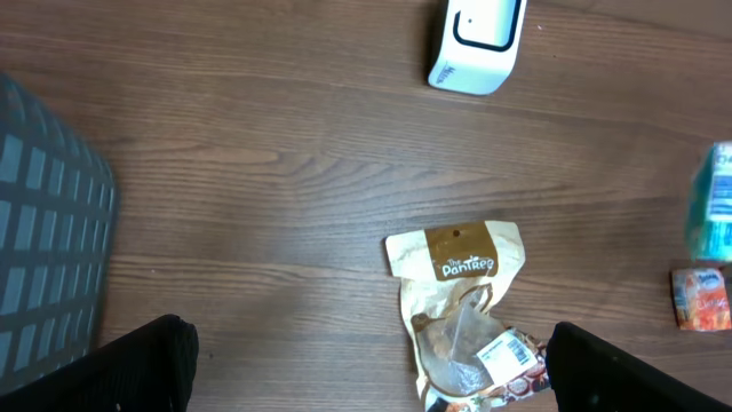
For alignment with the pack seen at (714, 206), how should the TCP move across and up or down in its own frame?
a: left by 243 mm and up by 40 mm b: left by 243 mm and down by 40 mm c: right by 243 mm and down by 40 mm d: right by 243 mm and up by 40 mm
c: right by 243 mm and down by 40 mm
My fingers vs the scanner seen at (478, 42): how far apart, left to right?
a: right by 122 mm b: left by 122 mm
a: right by 122 mm
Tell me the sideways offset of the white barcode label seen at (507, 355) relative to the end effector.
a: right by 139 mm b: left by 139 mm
a: right by 139 mm
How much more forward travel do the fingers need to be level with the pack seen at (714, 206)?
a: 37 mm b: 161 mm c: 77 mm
b: 161 mm
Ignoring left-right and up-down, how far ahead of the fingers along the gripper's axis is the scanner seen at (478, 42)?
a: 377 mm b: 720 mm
a: 377 mm
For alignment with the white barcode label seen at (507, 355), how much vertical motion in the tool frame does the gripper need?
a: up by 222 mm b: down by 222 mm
b: down by 222 mm
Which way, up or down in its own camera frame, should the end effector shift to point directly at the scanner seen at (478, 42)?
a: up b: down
a: up
